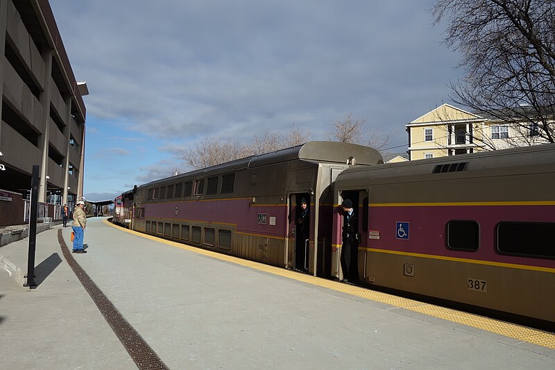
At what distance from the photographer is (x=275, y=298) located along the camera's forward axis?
714 cm

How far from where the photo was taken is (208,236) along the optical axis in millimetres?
15367

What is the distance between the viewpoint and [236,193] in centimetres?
1300

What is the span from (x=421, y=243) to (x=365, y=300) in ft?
4.35

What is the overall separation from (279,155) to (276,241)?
2.27 metres

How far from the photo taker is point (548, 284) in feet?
17.3

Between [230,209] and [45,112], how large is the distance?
2878 centimetres

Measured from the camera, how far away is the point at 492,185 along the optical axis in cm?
596

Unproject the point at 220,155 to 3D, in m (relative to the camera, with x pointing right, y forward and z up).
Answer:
(-7.38, 54.12, 3.89)

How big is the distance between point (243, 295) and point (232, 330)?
2049mm

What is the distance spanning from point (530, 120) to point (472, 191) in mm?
8304

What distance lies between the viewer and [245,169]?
12664 mm

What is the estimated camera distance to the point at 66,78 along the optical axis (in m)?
42.4

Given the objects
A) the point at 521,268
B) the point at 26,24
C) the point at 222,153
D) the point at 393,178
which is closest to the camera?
the point at 521,268

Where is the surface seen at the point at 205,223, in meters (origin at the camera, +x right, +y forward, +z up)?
(-2.73, 15.62, -1.44)

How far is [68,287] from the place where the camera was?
8.14 metres

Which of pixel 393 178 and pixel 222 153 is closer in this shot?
pixel 393 178

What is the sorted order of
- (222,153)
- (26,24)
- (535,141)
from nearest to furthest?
(535,141), (26,24), (222,153)

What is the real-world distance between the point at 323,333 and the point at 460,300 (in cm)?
243

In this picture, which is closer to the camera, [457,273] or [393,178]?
[457,273]

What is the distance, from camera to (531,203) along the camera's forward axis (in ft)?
18.0

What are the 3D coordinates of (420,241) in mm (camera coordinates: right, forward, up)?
(2382, 6898, -946)

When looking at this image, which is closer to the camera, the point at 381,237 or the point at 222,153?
the point at 381,237
